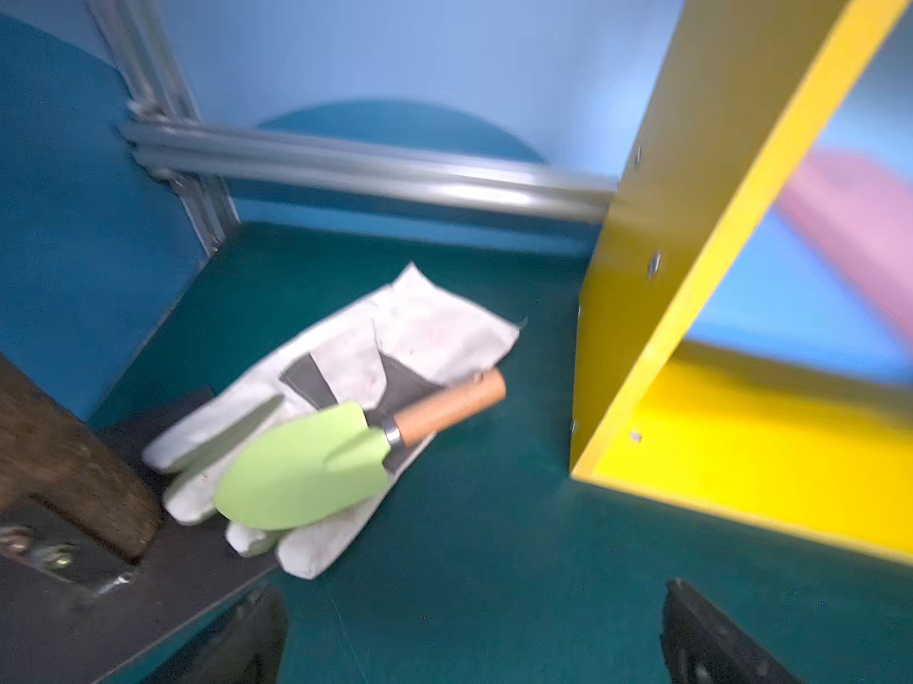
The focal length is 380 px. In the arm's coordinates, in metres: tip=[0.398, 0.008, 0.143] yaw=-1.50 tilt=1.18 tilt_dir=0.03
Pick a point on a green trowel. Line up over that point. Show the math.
Green trowel: pixel (299, 468)
Spot straight below the gripper: (448, 662)
Gap right in the image ≈ -0.098 m
Gap up in the image ≈ 0.090 m
Image right, in the arm's axes = (cos(yaw), sin(yaw)) = (cos(-1.50), sin(-1.50)) = (0.071, -0.997)
Image up, in the arm's axes = (-sin(yaw), cos(yaw)) = (0.997, 0.071)
Move = gap right × image right + gap up × image up = -0.098 × (0.071, -0.997) + 0.090 × (0.997, 0.071) = (0.083, 0.104) m
New position = tip + move = (0.398, 0.008) + (0.083, 0.104) = (0.481, 0.112) m
Distance to move = √(0.083² + 0.104²) = 0.133 m
Lined up before moving (within 0.02 m)? 0.133 ≥ 0.02, so no
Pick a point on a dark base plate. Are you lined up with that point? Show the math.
Dark base plate: pixel (51, 591)
Spot straight below the gripper: (448, 662)
Gap right in the image ≈ -0.208 m
Gap up in the image ≈ 0.026 m
Image right, in the arm's axes = (cos(yaw), sin(yaw)) = (cos(-1.50), sin(-1.50)) = (0.071, -0.997)
Image up, in the arm's axes = (-sin(yaw), cos(yaw)) = (0.997, 0.071)
Move = gap right × image right + gap up × image up = -0.208 × (0.071, -0.997) + 0.026 × (0.997, 0.071) = (0.011, 0.209) m
New position = tip + move = (0.398, 0.008) + (0.011, 0.209) = (0.409, 0.217) m
Distance to move = √(0.011² + 0.209²) = 0.209 m
Lined up (within 0.02 m)? 0.209 ≥ 0.02, so no
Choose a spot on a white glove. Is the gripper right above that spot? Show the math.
White glove: pixel (385, 337)
Spot straight below the gripper: (448, 662)
Gap right in the image ≈ -0.062 m
Gap up in the image ≈ 0.202 m
Image right, in the arm's axes = (cos(yaw), sin(yaw)) = (cos(-1.50), sin(-1.50)) = (0.071, -0.997)
Image up, in the arm's axes = (-sin(yaw), cos(yaw)) = (0.997, 0.071)
Move = gap right × image right + gap up × image up = -0.062 × (0.071, -0.997) + 0.202 × (0.997, 0.071) = (0.197, 0.076) m
New position = tip + move = (0.398, 0.008) + (0.197, 0.076) = (0.595, 0.084) m
Distance to move = √(0.197² + 0.076²) = 0.211 m
Lined up (within 0.02 m)? 0.211 ≥ 0.02, so no
